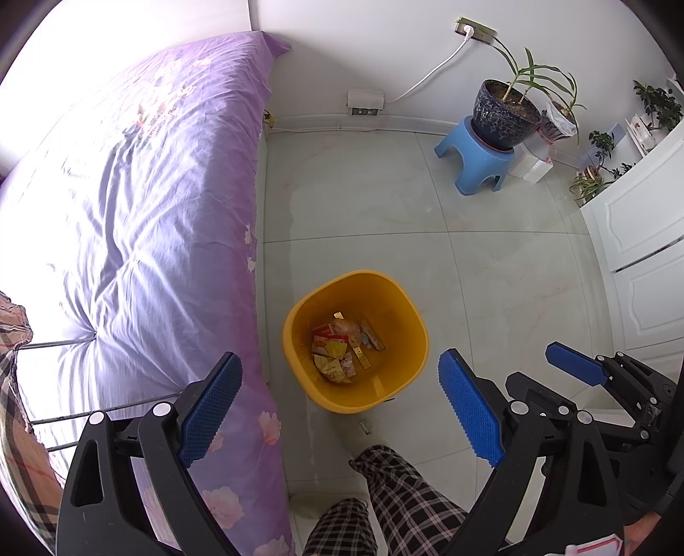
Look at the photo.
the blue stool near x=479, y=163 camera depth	80.7 centimeters
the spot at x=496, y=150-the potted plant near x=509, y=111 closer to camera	The potted plant near x=509, y=111
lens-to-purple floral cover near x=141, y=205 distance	33.1 centimeters
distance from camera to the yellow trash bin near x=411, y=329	46.2 centimeters
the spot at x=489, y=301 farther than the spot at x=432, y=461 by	16.4 centimeters
